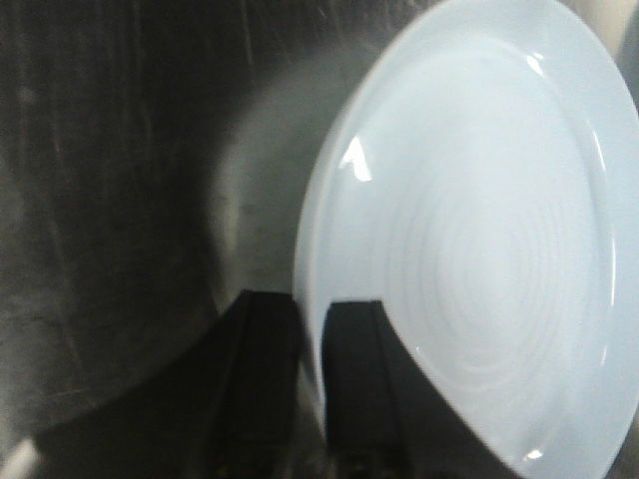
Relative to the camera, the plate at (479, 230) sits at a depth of 7.6 inches.
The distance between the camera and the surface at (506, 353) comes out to 7.0 inches.
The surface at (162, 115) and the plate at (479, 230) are 4.9 inches apart.
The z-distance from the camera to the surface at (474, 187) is 7.6 inches.
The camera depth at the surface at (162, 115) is 5.8 inches.
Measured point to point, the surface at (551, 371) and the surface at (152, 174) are 6.3 inches apart.
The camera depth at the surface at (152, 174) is 5.8 inches.
